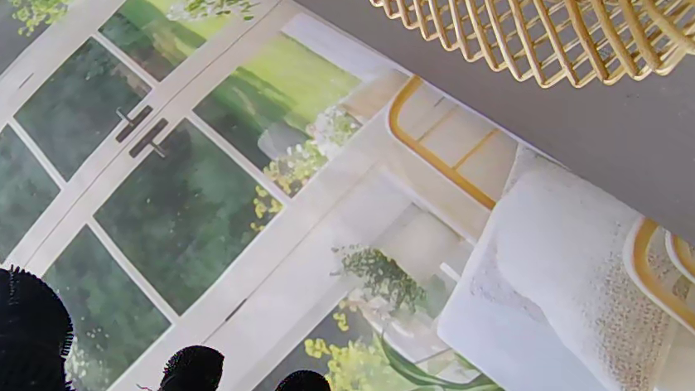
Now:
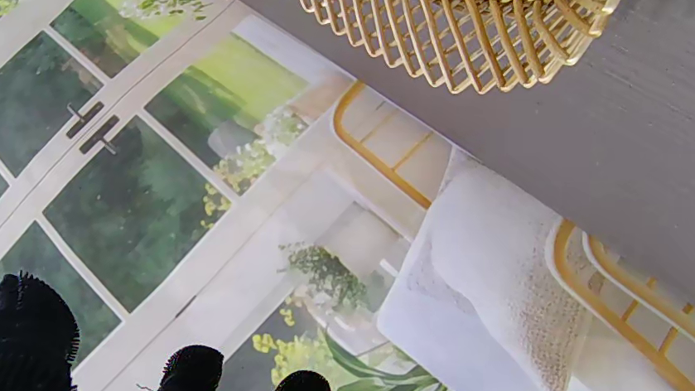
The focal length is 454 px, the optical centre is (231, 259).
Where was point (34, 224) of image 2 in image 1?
[85, 227]
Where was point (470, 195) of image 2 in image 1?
[538, 195]
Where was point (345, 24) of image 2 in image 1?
[417, 17]
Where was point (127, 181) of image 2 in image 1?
[177, 184]
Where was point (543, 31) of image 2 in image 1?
[658, 17]
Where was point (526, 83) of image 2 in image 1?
[636, 75]
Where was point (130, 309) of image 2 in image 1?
[180, 312]
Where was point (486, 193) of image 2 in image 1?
[557, 192]
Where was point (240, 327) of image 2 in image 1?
[292, 331]
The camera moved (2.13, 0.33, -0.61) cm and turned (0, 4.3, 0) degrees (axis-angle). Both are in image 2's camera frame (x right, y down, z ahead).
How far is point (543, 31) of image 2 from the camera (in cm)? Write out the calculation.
In image 1: (658, 17)
Lens distortion: too large to triangulate
Depth by eye ≈ 19.9 cm
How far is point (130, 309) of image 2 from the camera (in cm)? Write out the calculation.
In image 1: (180, 312)
Lens distortion: small
With the camera's turn undone = (180, 312) rotated by (0, -4.3, 0) degrees = (145, 313)
Disparity in x = 145 - 130 = 15 px
Pixels from centre = 145 - 231 = -86 px
Depth = (focal length × move right - pixels from centre × move ahead) / disparity = (454 × 2.13 - (-86) × (-0.61)) / 15 = (967.02 - 52.46) / 15 = 914.56 / 15 = 61.0 cm
